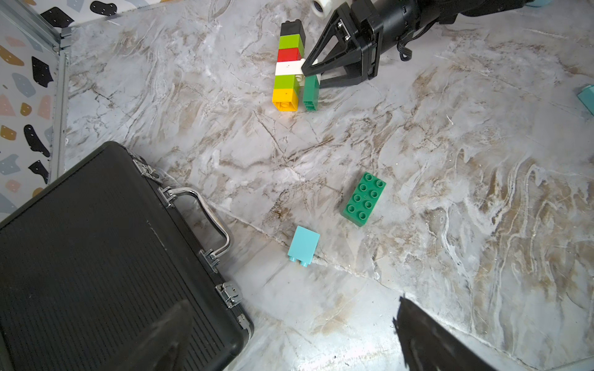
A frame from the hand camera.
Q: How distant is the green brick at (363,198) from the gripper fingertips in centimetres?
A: 21.0 centimetres
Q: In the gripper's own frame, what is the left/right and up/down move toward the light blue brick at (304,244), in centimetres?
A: 1.4 centimetres to the right, then 8.9 centimetres down
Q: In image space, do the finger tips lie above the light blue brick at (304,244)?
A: no
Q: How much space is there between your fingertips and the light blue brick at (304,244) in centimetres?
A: 17.6 centimetres
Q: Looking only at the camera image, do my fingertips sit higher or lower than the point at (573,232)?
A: lower
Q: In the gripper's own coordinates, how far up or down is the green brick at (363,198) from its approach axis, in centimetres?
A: 4.5 centimetres down
